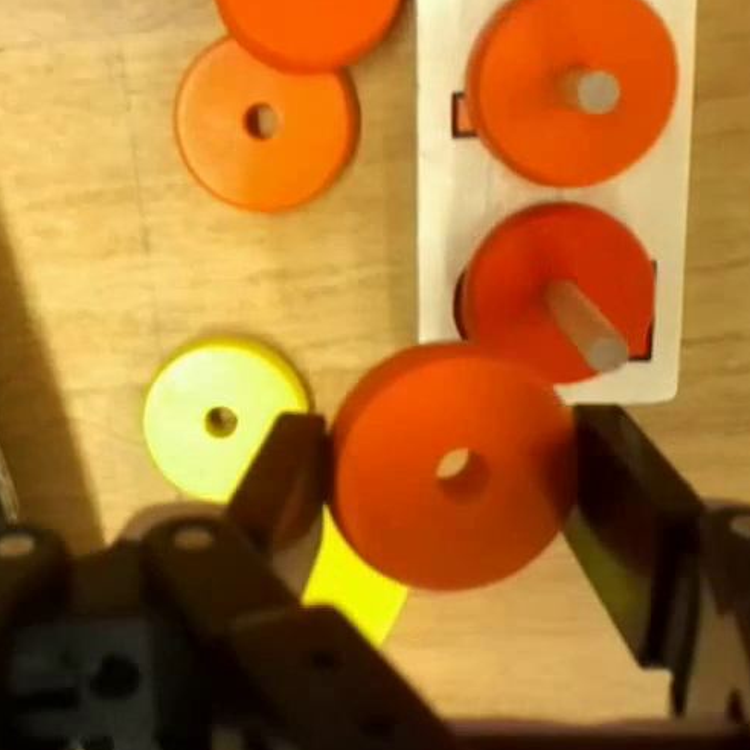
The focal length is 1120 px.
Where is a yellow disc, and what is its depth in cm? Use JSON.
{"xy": [215, 384], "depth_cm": 24.3}
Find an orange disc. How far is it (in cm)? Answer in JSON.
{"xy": [410, 497], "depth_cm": 15.7}
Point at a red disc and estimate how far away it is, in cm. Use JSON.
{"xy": [520, 285], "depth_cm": 22.0}
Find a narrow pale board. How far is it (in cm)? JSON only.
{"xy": [444, 198], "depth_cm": 22.7}
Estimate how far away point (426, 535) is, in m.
0.158
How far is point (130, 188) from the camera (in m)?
0.245
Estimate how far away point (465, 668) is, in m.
0.267
